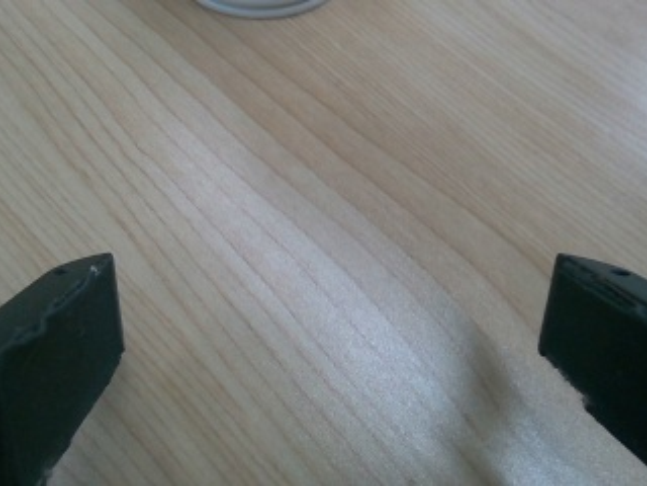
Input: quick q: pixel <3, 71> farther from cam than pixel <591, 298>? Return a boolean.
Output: true
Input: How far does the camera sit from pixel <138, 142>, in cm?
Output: 13.7 centimetres
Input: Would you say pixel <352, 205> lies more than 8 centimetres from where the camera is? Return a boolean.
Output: true
